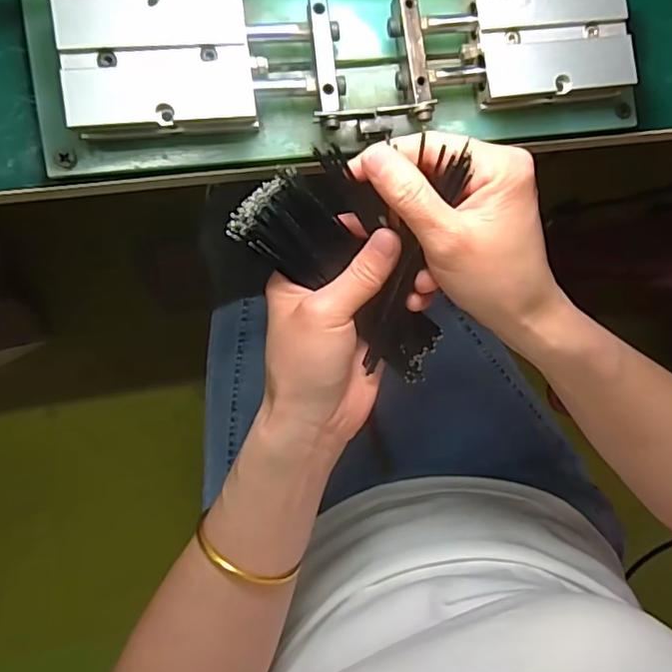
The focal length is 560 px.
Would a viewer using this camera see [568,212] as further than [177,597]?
Yes

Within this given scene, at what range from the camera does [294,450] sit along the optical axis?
0.912 feet

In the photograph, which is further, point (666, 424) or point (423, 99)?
point (666, 424)

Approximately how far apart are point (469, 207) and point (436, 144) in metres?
0.031

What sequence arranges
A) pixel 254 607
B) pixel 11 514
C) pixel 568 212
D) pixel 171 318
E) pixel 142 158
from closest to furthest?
pixel 142 158 < pixel 254 607 < pixel 568 212 < pixel 171 318 < pixel 11 514

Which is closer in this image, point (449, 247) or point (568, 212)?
point (449, 247)

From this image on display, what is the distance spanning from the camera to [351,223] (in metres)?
0.267

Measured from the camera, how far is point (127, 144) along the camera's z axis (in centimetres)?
25.3

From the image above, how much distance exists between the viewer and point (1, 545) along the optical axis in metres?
1.269

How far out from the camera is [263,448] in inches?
10.96

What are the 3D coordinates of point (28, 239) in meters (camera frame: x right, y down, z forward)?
(-0.445, -0.148, 0.884)

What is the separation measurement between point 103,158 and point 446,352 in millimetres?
331

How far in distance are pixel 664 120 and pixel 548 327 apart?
0.449 feet

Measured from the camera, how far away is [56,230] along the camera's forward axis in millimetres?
893

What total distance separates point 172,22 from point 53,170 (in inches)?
3.21

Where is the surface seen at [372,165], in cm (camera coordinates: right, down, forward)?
(1.7, -7.3, 23.2)

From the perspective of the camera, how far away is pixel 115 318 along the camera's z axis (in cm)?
98.1

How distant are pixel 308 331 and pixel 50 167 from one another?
130mm

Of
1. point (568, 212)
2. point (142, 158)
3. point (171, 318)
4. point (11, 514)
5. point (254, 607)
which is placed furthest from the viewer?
point (11, 514)

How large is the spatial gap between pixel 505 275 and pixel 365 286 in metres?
0.065

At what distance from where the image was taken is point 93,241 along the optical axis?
0.919 metres

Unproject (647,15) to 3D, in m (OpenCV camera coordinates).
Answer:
(0.166, -0.172, 0.270)

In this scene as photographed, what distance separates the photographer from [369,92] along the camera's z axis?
0.258m
